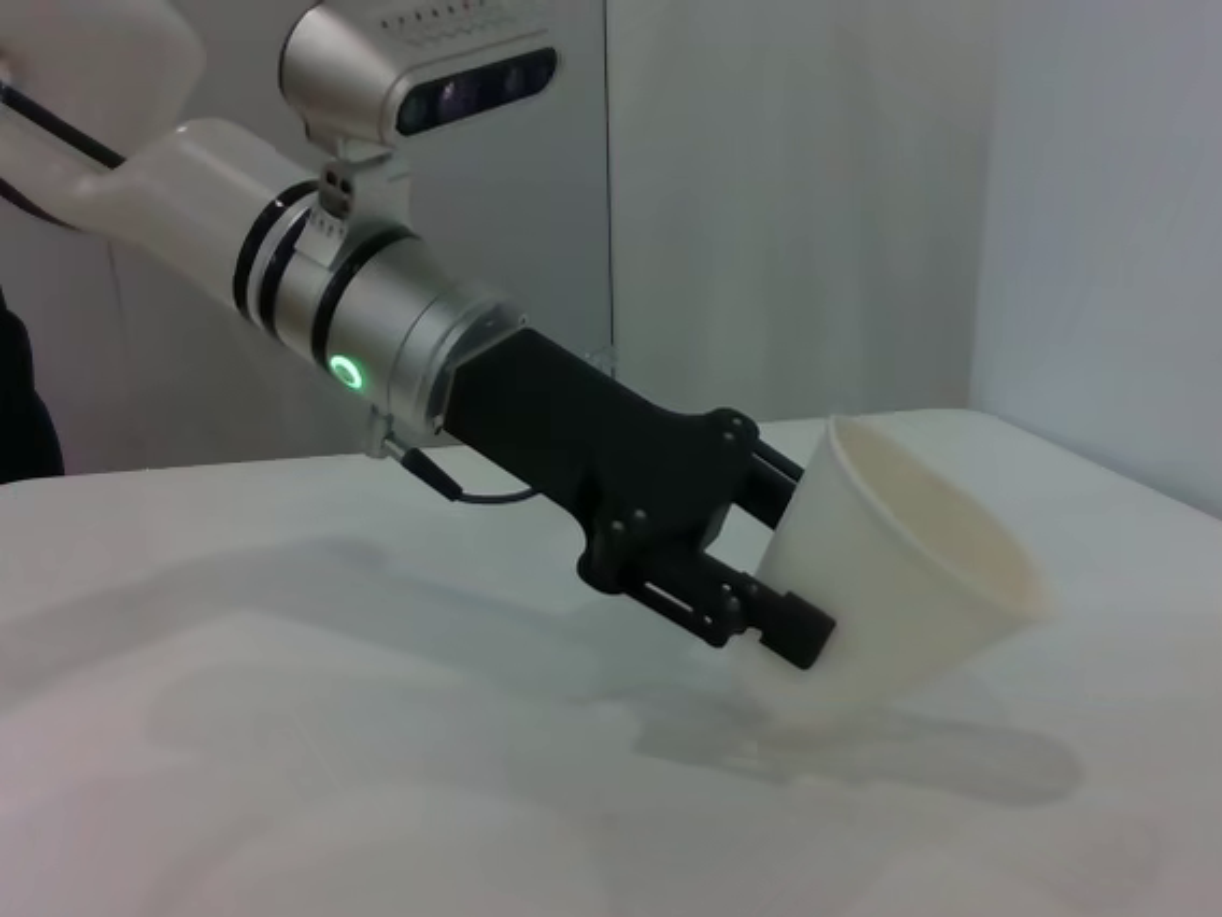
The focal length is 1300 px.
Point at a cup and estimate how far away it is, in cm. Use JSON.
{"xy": [926, 582], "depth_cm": 37.3}
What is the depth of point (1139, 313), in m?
0.733
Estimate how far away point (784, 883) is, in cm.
37.4
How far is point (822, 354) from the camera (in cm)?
122.4
